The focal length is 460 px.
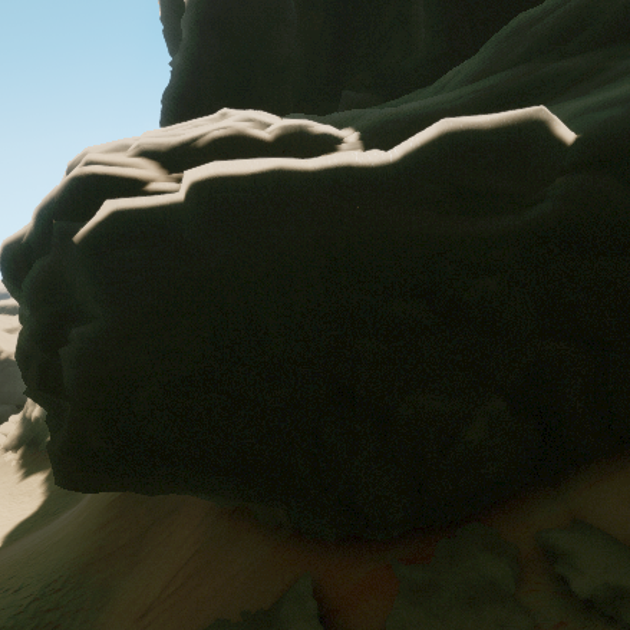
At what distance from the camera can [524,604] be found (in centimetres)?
783

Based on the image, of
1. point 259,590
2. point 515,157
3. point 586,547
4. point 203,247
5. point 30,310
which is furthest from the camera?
point 259,590

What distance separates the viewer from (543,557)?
8400mm

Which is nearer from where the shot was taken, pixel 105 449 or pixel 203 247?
pixel 203 247

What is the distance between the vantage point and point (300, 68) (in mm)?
22561

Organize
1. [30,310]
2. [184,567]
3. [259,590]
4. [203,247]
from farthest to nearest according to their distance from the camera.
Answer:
1. [184,567]
2. [259,590]
3. [30,310]
4. [203,247]

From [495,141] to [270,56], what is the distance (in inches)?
918

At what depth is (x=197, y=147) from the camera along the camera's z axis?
31.0ft

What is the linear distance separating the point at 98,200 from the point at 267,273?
416 cm

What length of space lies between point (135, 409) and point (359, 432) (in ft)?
12.8

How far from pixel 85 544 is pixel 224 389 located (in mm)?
11692

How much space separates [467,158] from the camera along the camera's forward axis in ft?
18.0

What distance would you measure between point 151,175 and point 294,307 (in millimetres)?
4283

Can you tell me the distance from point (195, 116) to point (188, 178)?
68.2ft

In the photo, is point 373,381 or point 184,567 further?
point 184,567

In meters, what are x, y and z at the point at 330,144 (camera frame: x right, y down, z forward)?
(0.36, -3.72, 9.62)

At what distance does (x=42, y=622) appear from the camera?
44.9 feet

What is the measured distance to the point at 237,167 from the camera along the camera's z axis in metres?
6.67

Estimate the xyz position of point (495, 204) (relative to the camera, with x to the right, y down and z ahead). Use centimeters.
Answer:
(257, -158, 624)

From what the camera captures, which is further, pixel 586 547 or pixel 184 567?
pixel 184 567

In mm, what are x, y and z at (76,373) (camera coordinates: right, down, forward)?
(-3870, 914, 7917)

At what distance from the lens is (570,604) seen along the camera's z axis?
7603 millimetres

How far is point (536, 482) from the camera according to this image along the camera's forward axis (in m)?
9.50
